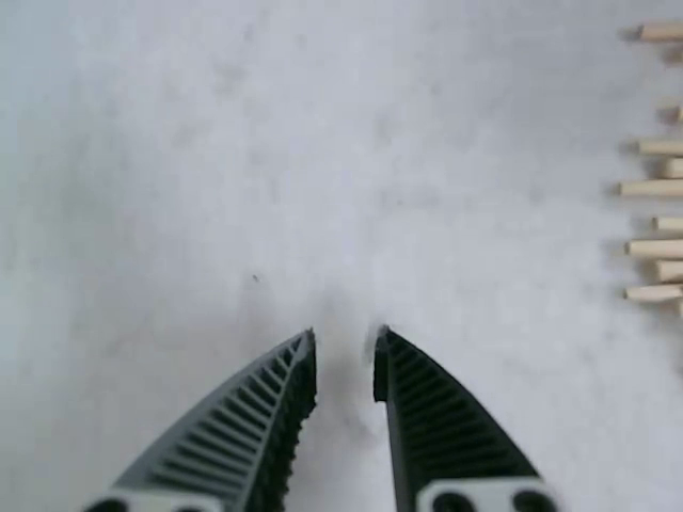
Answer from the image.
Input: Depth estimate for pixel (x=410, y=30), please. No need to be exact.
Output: 16 cm
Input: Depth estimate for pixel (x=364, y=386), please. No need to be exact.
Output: 14 cm
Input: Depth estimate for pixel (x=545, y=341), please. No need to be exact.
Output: 14 cm
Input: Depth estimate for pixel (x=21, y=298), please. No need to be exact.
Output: 16 cm
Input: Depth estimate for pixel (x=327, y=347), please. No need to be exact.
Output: 14 cm
